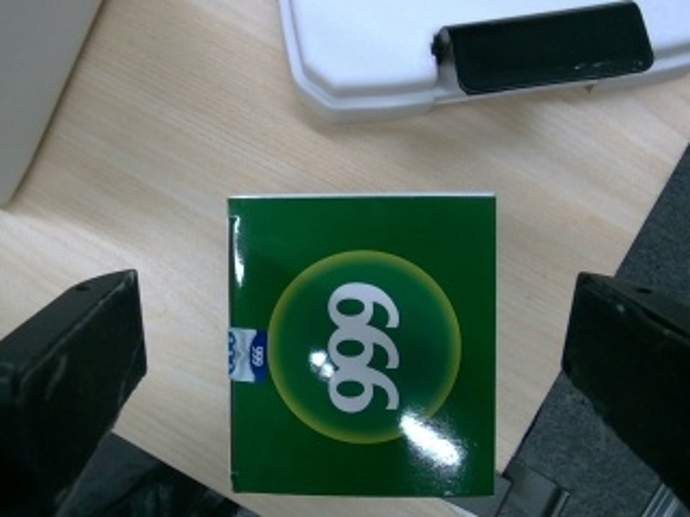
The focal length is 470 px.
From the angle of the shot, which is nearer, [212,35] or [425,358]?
[425,358]

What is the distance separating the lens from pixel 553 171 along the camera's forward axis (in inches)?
8.20

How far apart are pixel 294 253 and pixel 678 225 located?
869mm

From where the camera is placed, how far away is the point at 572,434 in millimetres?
827

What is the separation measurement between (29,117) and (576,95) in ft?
0.767

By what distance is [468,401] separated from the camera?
0.132 metres

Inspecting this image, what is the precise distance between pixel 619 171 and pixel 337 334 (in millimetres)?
155

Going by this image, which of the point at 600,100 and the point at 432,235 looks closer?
the point at 432,235

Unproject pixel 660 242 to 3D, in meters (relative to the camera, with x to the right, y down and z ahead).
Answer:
(0.513, -0.026, 0.798)

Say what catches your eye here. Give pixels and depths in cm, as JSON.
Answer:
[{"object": "green box", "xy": [363, 345], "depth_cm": 13.1}]

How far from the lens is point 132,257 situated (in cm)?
20.5

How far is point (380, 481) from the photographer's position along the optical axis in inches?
5.18

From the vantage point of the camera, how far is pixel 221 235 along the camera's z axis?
206 mm

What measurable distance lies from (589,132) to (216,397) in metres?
0.200

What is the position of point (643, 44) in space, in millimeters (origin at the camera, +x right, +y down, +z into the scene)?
(102, -74, 167)

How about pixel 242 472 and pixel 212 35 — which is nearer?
pixel 242 472

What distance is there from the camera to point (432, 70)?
7.06 inches

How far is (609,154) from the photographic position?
0.209m
